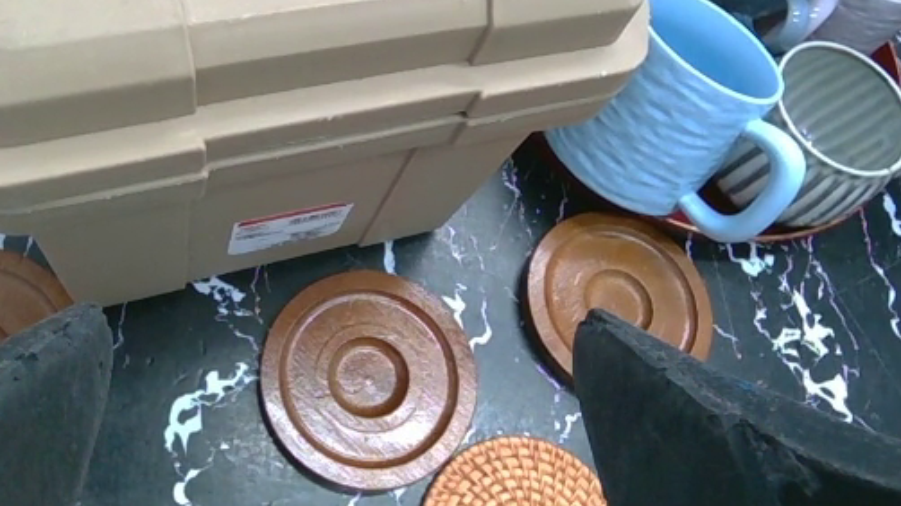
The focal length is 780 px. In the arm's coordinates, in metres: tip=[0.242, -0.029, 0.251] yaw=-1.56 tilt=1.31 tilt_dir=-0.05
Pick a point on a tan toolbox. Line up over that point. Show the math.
Tan toolbox: at (246, 4)
Spot straight below the gripper: (244, 469)
Offset right in the picture ≈ -0.021 m
Offset up in the picture ≈ 0.093 m
Picture right, in the arm's axes = (cos(yaw), sin(yaw)) = (cos(-1.56), sin(-1.56)) = (0.011, -1.000)
Picture up, in the arm's axes = (-sin(yaw), cos(yaw)) = (1.000, 0.011)
Move = offset right × picture right + offset up × picture up = -0.021 × (0.011, -1.000) + 0.093 × (1.000, 0.011) = (0.093, 0.022) m
Target = tip + move = (0.242, -0.029) + (0.093, 0.022) = (0.335, -0.007) m
Distance to move = √(0.093² + 0.022²) = 0.096 m
Lined up already (within 0.02 m)? 0.096 ≥ 0.02, so no
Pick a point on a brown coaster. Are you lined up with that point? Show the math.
Brown coaster: at (368, 372)
Spot straight below the gripper: (244, 469)
Offset right in the picture ≈ 0.060 m
Offset up in the picture ≈ 0.048 m
Picture right, in the arm's axes = (cos(yaw), sin(yaw)) = (cos(-1.56), sin(-1.56)) = (0.011, -1.000)
Picture up, in the arm's axes = (-sin(yaw), cos(yaw)) = (1.000, 0.011)
Move = offset right × picture right + offset up × picture up = 0.060 × (0.011, -1.000) + 0.048 × (1.000, 0.011) = (0.049, -0.059) m
Target = tip + move = (0.242, -0.029) + (0.049, -0.059) = (0.291, -0.088) m
Distance to move = √(0.049² + (-0.059)²) = 0.077 m
Lined up (within 0.02 m)? 0.077 ≥ 0.02, so no
